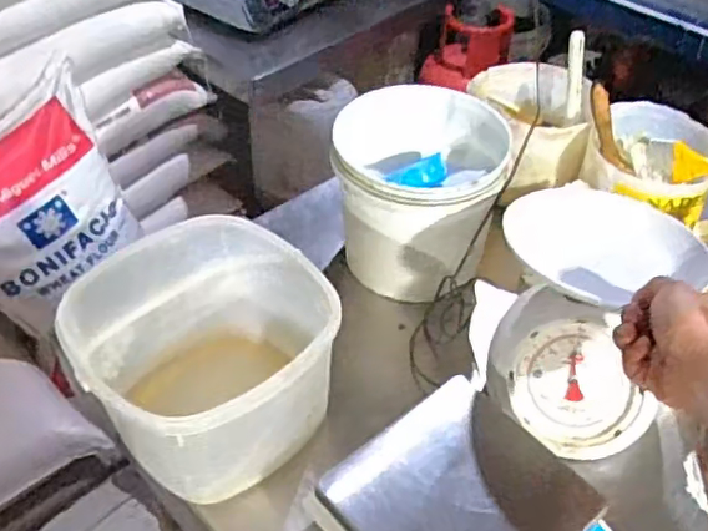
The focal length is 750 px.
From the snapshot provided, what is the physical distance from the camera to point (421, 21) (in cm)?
205.6

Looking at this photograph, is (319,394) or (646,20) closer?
(319,394)

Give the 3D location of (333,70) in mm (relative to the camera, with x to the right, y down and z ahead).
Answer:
(-53, -506, 1941)

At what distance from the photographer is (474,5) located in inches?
85.15

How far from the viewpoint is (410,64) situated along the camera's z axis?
2107mm

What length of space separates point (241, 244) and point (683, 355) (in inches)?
16.67

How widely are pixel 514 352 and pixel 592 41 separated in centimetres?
160.2

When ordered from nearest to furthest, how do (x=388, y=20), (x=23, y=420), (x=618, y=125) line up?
(x=618, y=125) → (x=23, y=420) → (x=388, y=20)

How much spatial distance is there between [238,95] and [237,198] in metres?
0.310

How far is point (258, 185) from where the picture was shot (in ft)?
6.539

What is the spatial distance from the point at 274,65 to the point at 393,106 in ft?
3.380

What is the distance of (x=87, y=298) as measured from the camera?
0.680 metres

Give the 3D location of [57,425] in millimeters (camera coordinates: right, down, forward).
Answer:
(-566, 307, 1456)

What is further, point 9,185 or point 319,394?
point 9,185

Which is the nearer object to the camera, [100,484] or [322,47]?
[100,484]

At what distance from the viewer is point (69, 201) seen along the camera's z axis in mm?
1485

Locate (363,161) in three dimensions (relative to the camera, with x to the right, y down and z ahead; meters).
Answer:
(0.011, -0.120, 0.864)

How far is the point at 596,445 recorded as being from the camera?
2.338ft

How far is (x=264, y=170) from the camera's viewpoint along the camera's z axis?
1961 mm

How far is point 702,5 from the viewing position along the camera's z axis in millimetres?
1831

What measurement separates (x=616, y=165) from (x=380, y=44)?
125.9 cm

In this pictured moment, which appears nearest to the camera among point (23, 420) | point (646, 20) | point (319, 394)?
point (319, 394)

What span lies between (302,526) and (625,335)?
33.7 centimetres
